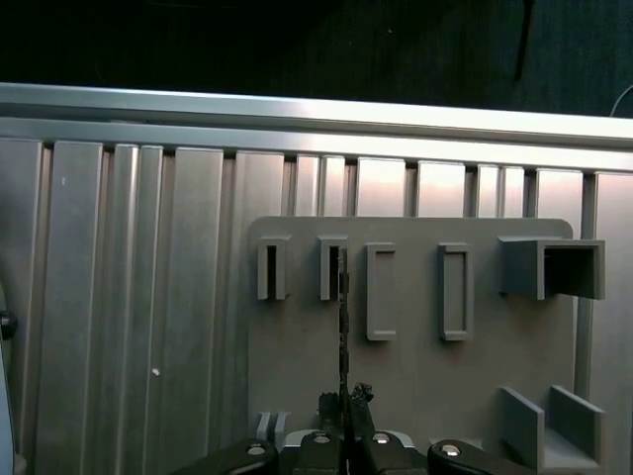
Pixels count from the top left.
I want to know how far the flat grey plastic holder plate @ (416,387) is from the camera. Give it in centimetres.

About 24.7 centimetres

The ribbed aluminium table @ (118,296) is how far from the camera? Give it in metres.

About 0.250 metres

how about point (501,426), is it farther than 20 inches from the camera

No

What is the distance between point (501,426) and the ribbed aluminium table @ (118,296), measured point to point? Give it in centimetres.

About 25.7 centimetres

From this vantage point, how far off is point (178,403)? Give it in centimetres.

About 25.0 centimetres

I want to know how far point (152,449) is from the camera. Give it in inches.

About 9.9 inches

